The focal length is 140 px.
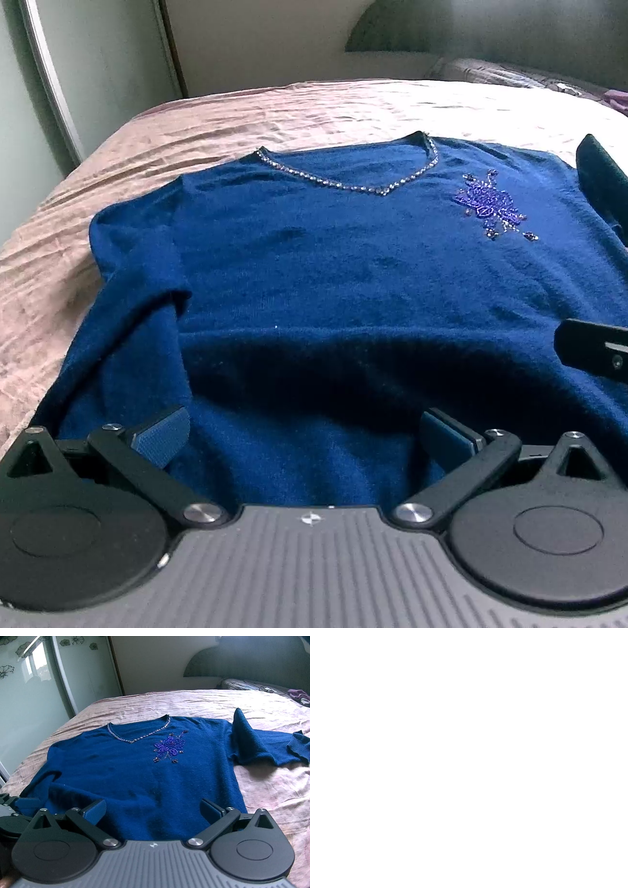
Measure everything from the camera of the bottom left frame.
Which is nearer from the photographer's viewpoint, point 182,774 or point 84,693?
point 182,774

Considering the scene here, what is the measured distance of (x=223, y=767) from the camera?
228 millimetres

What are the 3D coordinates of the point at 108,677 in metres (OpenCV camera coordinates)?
(-0.483, -0.947, 1.309)

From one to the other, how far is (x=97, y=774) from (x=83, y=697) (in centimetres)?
107.7

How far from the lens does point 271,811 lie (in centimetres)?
14.4

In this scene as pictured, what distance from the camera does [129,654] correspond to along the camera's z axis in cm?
125.0

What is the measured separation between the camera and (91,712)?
0.659 m

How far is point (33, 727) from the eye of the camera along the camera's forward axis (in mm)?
670

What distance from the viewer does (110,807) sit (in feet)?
0.602

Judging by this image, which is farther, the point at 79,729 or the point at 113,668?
the point at 113,668

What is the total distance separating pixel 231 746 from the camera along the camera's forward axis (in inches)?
10.78

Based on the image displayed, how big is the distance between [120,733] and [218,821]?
378 mm

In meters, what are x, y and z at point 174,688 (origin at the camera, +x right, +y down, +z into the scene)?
(0.225, -0.826, 1.407)

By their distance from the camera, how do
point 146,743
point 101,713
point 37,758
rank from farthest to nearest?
point 101,713, point 37,758, point 146,743

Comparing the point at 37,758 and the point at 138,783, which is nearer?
the point at 138,783

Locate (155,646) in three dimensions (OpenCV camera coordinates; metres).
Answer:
(0.021, -1.227, 1.136)

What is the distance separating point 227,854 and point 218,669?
5.185ft

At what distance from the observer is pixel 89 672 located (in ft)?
3.381

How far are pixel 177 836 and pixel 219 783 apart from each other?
10.7 centimetres

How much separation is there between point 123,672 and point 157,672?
0.412 metres

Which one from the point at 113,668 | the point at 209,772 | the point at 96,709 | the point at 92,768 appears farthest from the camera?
the point at 113,668

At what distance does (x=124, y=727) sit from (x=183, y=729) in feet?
0.581

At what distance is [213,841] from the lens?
59 millimetres
